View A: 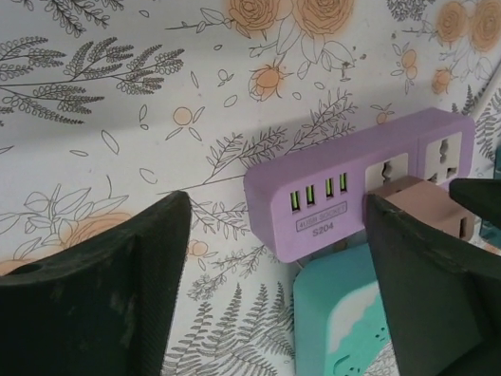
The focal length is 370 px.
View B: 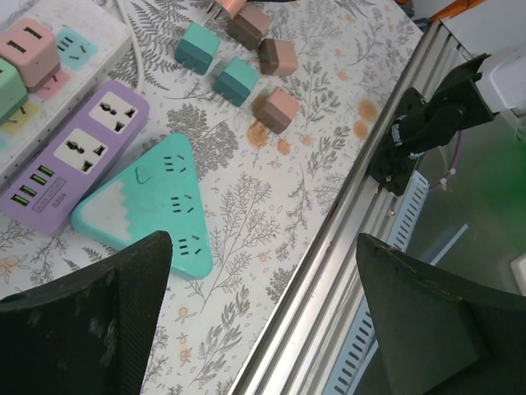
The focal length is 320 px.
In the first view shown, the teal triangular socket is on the right.
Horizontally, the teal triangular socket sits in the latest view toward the left.
